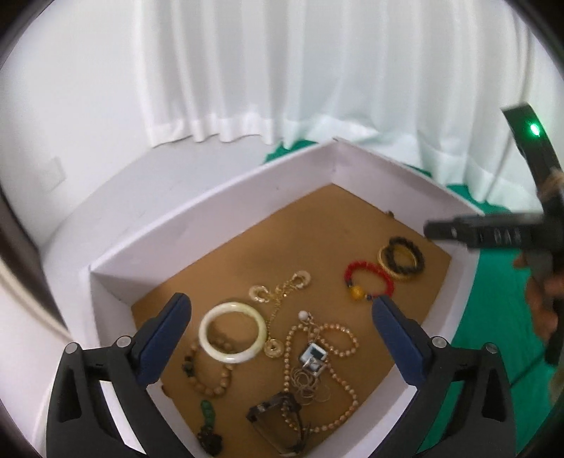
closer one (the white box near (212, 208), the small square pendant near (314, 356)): the small square pendant
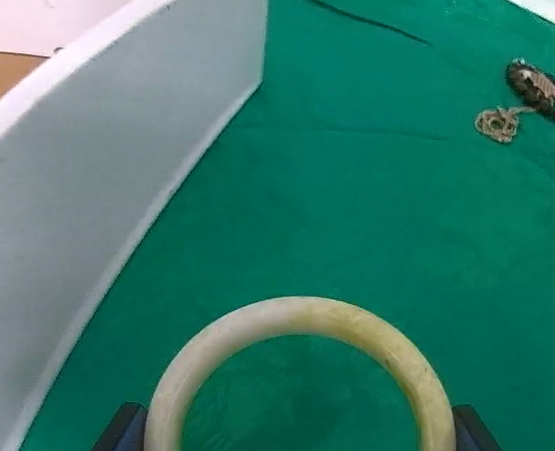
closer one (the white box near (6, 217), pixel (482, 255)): the white box near (6, 217)
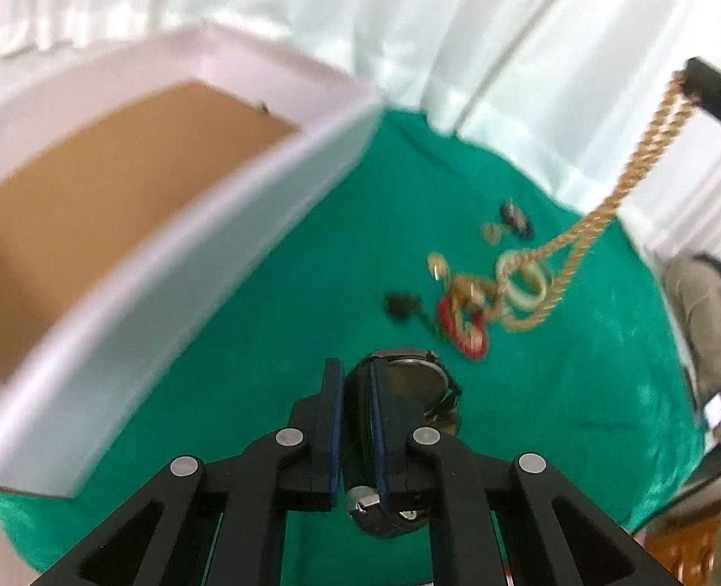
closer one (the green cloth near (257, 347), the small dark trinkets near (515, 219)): the green cloth
